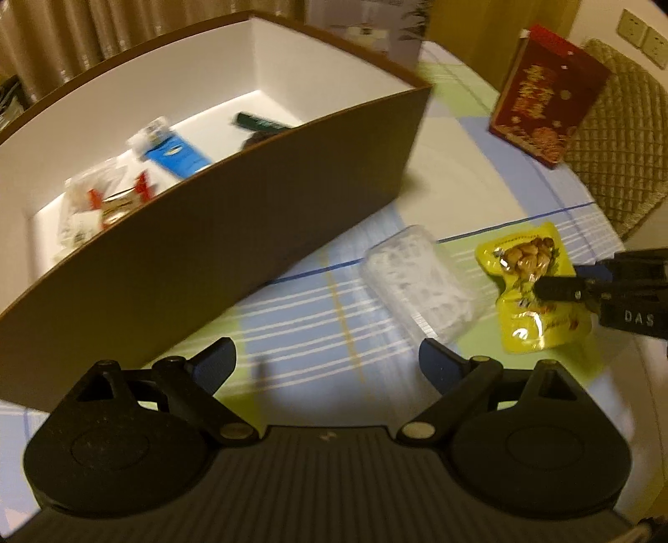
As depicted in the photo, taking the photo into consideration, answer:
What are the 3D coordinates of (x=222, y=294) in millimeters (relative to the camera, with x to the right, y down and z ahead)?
(-68, 18, 191)

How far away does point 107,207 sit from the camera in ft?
0.67

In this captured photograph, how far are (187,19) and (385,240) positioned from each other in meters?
1.38

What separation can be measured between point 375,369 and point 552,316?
5.79 inches

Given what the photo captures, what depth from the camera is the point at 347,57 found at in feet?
0.69

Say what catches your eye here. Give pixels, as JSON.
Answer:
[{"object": "woven chair", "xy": [618, 137]}]

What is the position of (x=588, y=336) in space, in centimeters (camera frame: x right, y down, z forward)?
(24.1, 6.6, 20.8)

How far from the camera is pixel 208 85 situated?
0.988ft

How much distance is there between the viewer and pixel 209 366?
10.9 cm

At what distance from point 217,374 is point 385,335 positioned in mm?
125

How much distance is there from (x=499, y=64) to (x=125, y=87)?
79.8 centimetres

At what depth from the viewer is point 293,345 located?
0.20m

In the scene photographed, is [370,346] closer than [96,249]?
No

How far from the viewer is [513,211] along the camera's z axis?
27.6cm

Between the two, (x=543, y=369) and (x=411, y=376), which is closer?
(x=543, y=369)

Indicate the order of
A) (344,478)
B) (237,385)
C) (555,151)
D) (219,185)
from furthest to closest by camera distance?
(555,151)
(237,385)
(219,185)
(344,478)

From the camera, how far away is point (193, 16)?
0.90 metres

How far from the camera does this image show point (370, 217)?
10.16 inches
